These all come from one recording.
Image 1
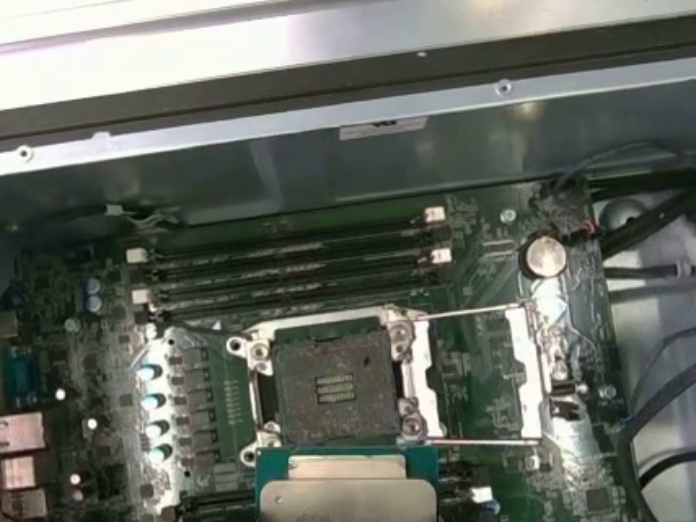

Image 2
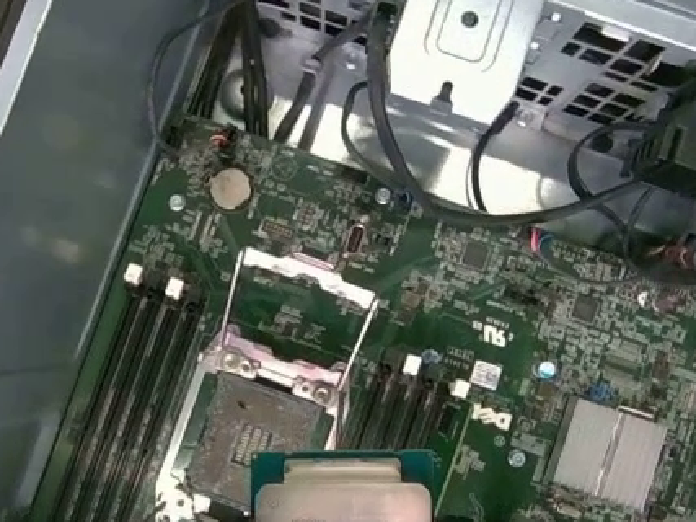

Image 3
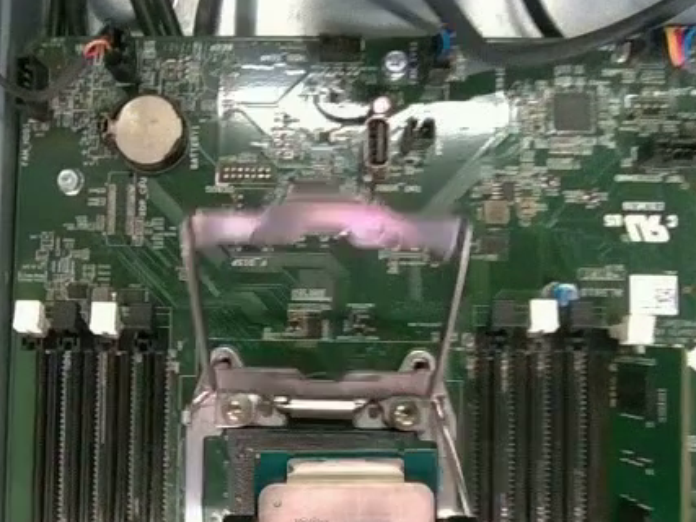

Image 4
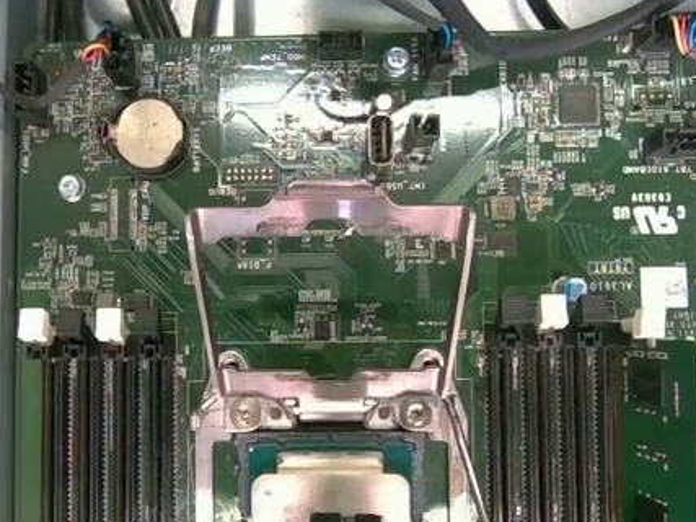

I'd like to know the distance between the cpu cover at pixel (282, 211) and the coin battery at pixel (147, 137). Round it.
Approx. 4 centimeters.

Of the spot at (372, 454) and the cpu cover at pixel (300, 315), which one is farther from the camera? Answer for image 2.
The cpu cover at pixel (300, 315).

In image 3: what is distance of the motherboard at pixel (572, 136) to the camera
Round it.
Approx. 19 centimeters.

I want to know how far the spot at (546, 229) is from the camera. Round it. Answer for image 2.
Approx. 33 centimeters.

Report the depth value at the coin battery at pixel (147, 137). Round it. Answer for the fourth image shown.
Approx. 18 centimeters.

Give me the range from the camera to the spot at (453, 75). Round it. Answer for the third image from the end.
Approx. 24 centimeters.

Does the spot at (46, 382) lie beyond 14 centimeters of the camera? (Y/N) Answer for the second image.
Y.

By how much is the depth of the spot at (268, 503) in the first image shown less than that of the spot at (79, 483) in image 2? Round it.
14 centimeters.

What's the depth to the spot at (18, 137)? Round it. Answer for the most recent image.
Approx. 19 centimeters.

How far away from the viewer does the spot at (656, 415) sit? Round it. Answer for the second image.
Approx. 31 centimeters.

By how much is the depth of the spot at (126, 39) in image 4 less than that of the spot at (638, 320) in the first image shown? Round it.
17 centimeters.

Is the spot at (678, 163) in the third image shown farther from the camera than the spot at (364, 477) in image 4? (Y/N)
Y.

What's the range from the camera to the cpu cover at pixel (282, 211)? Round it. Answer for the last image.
Approx. 18 centimeters.

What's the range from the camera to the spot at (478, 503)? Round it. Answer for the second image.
Approx. 30 centimeters.

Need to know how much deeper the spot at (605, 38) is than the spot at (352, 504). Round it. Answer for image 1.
Approx. 4 centimeters.

